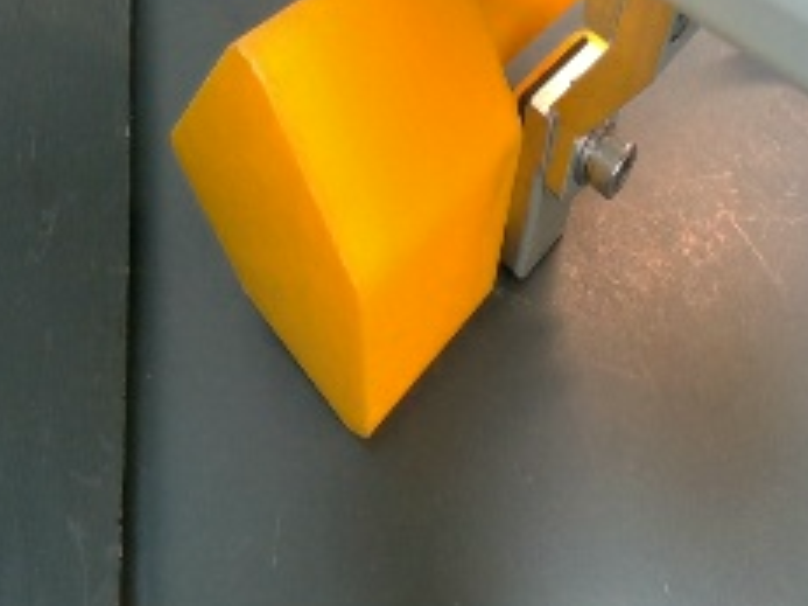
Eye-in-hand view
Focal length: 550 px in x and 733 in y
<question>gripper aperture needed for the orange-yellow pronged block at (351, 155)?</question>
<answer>7.0 centimeters</answer>
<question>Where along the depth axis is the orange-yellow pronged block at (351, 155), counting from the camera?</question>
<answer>9.4 centimeters</answer>
